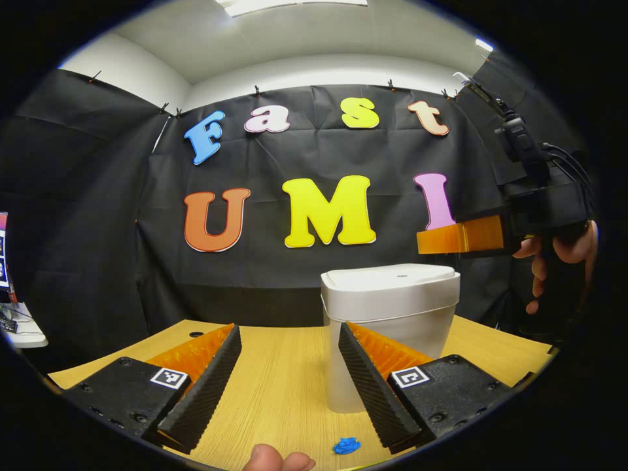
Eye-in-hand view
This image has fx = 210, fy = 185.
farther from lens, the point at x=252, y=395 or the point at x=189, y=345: the point at x=252, y=395
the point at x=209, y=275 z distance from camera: 747 millimeters
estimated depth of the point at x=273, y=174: 807 millimeters
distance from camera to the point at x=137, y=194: 708 millimeters
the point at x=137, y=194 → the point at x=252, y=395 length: 1021 millimeters
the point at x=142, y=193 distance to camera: 748 millimeters
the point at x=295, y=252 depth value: 784 millimeters
